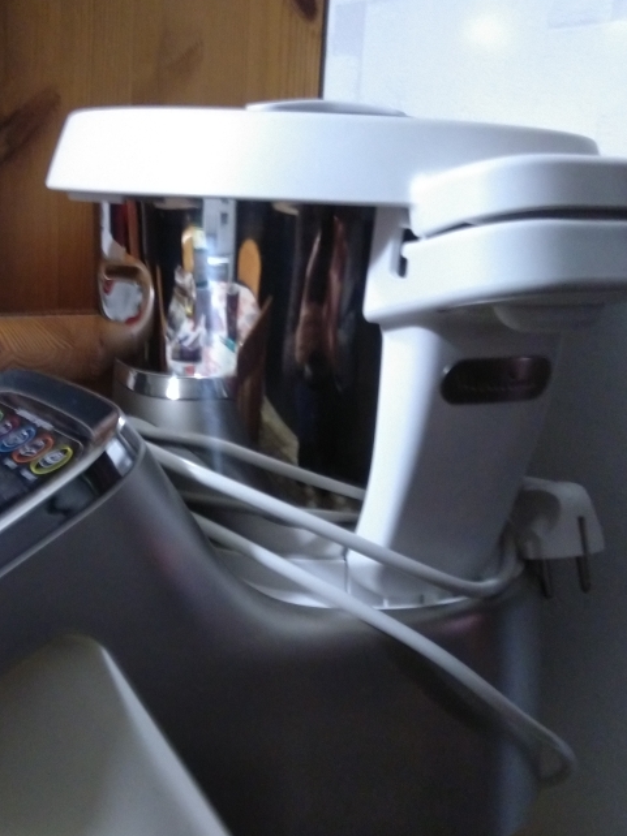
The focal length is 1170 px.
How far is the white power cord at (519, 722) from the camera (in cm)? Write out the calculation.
Opposite edges: (131, 423), (561, 740)
Actual span ≈ 25.5 cm
Span in the image = sqrt((561 - 131)^2 + (740 - 423)^2) = 534 px
Distance = focal length * actual span / span in the image = 1170 * 25.5 / 534 = 55.9 cm
